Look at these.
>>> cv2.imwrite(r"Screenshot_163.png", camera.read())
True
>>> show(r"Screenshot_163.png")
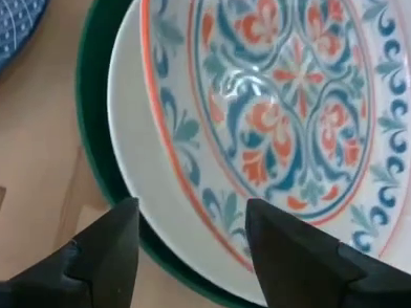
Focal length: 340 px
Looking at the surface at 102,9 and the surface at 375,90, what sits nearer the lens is the surface at 102,9.
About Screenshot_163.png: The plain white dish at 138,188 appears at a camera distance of 6.1 inches.
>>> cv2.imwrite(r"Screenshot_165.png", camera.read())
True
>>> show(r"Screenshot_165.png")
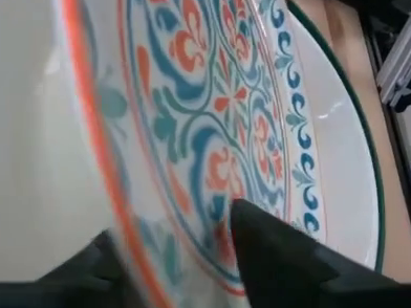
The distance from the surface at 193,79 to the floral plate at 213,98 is 0.5 inches.
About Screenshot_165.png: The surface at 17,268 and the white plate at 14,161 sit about 1.4 inches from each other.
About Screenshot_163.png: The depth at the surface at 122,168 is 6.1 inches.
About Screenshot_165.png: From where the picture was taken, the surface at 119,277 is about 2.3 inches away.
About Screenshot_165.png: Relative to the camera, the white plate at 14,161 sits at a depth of 4.4 inches.
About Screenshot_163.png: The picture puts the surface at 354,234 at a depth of 7.8 inches.
